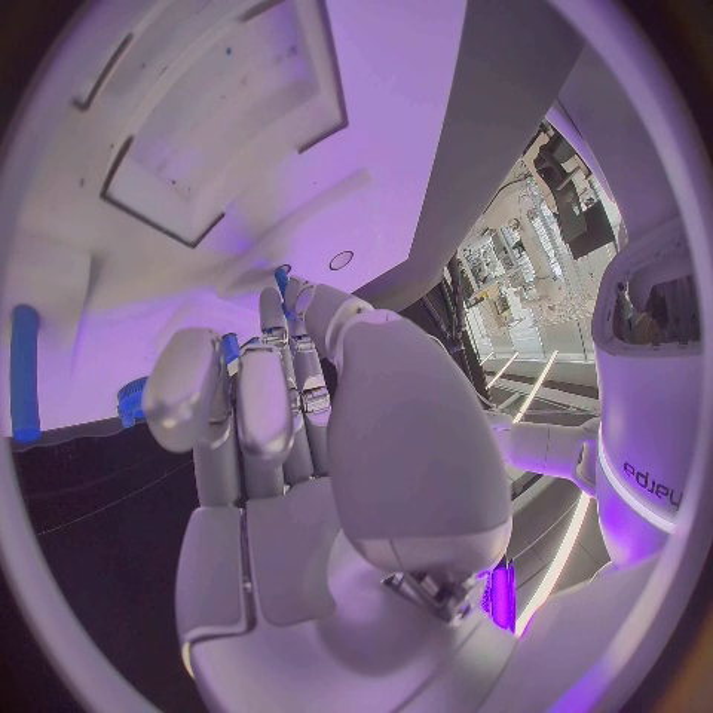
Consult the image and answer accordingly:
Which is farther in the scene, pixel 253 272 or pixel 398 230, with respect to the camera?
pixel 398 230

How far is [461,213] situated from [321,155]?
0.676 ft

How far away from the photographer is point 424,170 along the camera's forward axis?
4.40 inches

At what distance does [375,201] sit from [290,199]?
0.064 meters

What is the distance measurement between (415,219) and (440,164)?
0.057 metres

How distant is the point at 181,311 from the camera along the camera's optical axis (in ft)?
0.347

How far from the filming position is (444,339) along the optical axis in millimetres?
678

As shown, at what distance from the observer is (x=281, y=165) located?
2.65 inches

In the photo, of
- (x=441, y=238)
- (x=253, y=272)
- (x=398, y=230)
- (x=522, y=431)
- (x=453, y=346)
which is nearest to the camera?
(x=253, y=272)

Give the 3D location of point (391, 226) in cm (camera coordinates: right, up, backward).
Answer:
(3.7, 9.2, -16.3)

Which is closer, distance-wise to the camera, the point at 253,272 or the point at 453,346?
the point at 253,272

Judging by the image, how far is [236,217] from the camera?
77mm

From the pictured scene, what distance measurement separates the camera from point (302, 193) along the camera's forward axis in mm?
87

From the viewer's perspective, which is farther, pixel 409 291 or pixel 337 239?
pixel 409 291

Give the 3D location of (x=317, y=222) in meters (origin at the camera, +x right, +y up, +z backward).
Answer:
(-0.020, 0.065, -0.111)

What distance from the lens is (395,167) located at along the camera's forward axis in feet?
0.329

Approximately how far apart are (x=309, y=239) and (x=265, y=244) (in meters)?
0.030

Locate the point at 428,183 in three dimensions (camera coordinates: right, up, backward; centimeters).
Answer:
(6.2, 10.8, -12.8)

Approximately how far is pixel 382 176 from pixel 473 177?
114mm

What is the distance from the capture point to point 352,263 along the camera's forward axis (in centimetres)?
18.7

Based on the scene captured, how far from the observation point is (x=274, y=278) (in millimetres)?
137

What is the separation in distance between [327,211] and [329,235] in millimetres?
21

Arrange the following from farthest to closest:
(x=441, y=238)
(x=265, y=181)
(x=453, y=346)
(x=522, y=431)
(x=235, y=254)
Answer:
(x=453, y=346) → (x=522, y=431) → (x=441, y=238) → (x=235, y=254) → (x=265, y=181)
